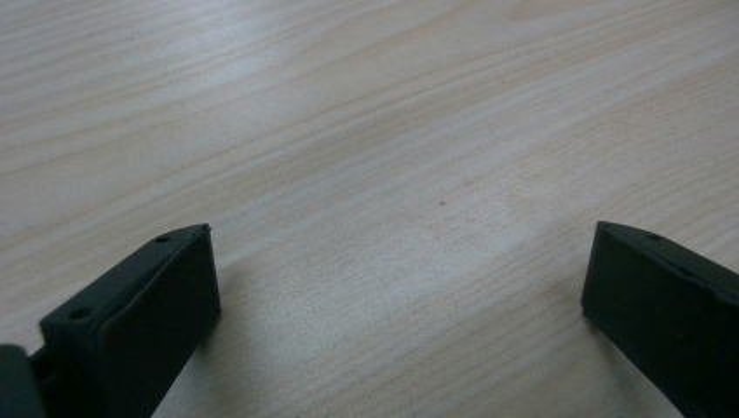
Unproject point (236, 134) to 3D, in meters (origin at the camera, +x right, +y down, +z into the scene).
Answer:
(-0.043, -0.024, 0.122)

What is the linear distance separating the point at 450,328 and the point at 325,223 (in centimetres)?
4.4

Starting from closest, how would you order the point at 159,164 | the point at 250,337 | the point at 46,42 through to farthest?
1. the point at 250,337
2. the point at 159,164
3. the point at 46,42

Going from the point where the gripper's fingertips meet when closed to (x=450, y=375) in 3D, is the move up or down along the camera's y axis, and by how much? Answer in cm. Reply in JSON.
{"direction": "down", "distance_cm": 3.3}

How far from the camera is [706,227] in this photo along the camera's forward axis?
0.364 ft

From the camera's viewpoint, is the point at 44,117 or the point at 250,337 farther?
the point at 44,117

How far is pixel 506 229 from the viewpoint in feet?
0.36

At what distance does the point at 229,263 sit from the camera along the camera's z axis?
0.339 feet

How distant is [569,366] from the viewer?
0.09 meters

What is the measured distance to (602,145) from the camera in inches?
4.83

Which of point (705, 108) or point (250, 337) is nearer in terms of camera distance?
point (250, 337)

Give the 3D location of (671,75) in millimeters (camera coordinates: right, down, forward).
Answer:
(110, -49, 137)

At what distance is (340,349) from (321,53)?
0.10 m

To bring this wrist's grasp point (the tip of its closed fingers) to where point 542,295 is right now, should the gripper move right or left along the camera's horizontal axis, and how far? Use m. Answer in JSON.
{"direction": "right", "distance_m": 0.037}

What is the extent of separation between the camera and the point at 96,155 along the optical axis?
0.12 m

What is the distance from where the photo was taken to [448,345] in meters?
0.10

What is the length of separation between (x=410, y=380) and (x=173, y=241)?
62 millimetres

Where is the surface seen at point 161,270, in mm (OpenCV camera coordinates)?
(-36, 11, 65)

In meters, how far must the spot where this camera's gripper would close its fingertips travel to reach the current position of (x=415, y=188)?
0.01

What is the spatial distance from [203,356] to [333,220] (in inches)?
1.89

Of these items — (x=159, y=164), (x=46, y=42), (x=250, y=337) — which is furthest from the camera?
(x=46, y=42)

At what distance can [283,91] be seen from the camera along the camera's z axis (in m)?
0.13

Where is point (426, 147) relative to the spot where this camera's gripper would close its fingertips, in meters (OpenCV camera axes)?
(0.008, -0.027, 0.007)

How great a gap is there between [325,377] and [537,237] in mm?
69

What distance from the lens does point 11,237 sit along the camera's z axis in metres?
0.10

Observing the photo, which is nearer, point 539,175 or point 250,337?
point 250,337

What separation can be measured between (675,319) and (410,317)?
55 mm
